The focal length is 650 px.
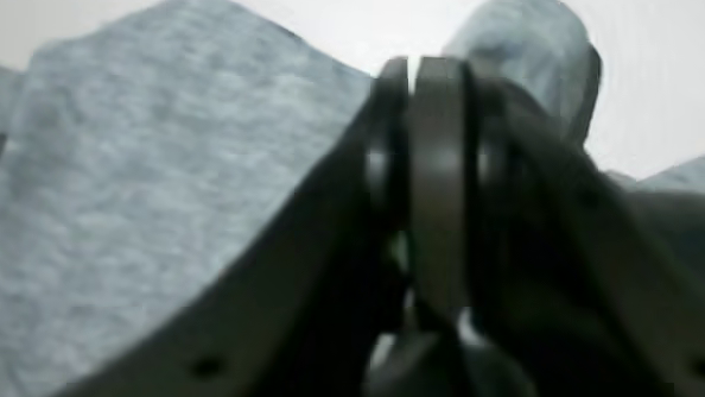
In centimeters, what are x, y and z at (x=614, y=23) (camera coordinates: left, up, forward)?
(-6.7, 4.4, 15.5)

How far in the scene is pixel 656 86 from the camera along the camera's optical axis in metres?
0.153

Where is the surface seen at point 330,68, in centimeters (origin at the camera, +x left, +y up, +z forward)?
(0.5, 3.3, 16.6)

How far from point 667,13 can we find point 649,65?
14mm

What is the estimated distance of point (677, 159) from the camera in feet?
0.500

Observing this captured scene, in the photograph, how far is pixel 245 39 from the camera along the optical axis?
169 mm

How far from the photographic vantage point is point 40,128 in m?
0.178

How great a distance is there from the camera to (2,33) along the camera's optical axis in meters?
0.206

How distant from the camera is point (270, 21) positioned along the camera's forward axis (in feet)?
0.565

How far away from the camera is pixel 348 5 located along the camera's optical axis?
17.5cm

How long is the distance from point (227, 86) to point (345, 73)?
2.9cm

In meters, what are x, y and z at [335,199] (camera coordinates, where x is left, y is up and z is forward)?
(0.002, 0.000, 0.086)

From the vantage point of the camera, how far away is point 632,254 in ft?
0.229

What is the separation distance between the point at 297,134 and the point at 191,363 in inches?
4.09

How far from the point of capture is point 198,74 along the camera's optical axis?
168 mm
